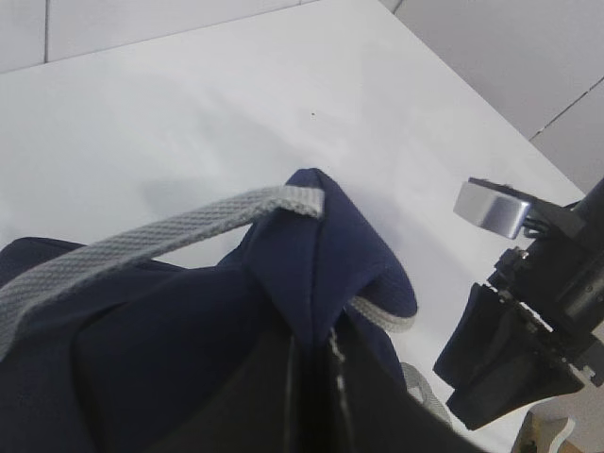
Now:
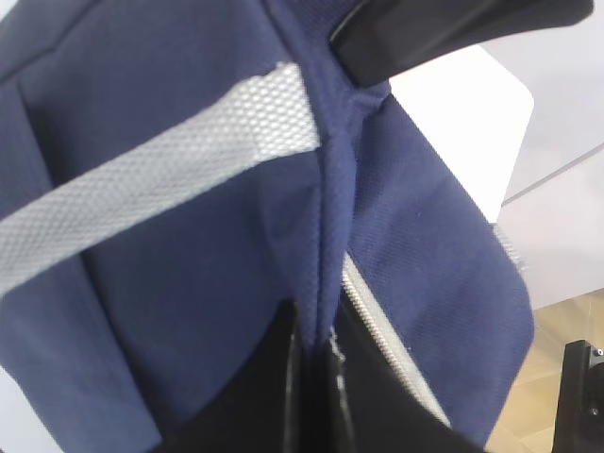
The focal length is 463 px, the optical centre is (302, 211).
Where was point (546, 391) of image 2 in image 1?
out of view
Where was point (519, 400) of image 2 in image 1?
out of view
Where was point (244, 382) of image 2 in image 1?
on the gripper
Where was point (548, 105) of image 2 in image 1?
out of view
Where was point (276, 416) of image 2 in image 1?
on the gripper
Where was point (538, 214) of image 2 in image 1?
out of view
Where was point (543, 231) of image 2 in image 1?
out of view
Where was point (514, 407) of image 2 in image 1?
out of view
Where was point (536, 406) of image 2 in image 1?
out of view
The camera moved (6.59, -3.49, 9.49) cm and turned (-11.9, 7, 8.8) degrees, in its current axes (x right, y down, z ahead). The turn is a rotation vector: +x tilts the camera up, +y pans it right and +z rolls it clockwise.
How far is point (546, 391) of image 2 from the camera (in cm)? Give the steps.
In image 1: out of view, so can't triangulate
Depth: about 166.1 cm
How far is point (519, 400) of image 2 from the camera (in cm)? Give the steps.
In image 1: out of view, so can't triangulate
Depth: about 158.9 cm
